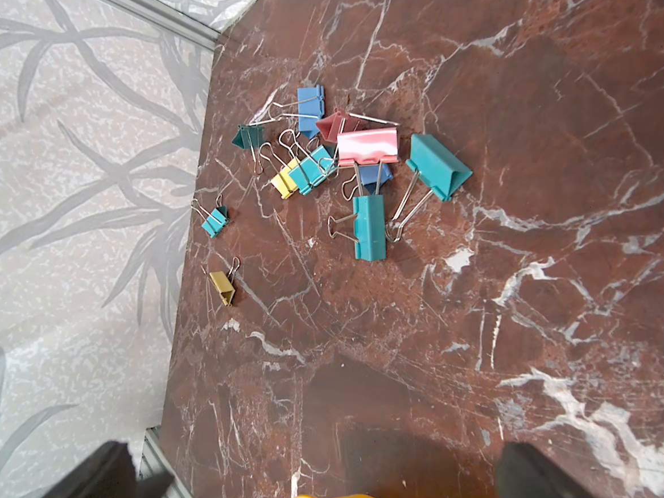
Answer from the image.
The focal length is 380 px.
Input: How far forward along the approach axis does the pink clip at 369,146 sit relative to the gripper's fingertips?
A: 0.608 m B: 0.169 m C: 0.397 m D: 0.259 m
Output: D: 0.259 m
Input: What direction, left or right, puts the gripper in line with the pink clip at 369,146?
A: right B: left
Output: A: right
